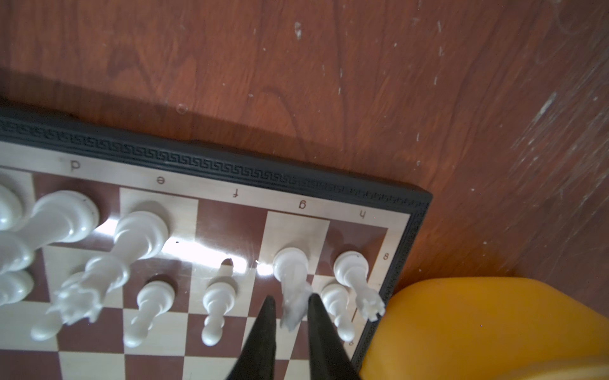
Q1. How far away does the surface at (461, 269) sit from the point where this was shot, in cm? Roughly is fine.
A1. 15 centimetres

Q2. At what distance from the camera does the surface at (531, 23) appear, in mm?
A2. 104 millimetres

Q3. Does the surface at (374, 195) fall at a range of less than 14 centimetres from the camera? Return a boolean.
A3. true

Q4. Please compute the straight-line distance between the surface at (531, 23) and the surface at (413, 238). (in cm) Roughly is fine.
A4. 11 centimetres

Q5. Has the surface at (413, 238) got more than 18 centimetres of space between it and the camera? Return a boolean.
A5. false

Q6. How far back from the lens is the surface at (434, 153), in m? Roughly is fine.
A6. 0.12 metres

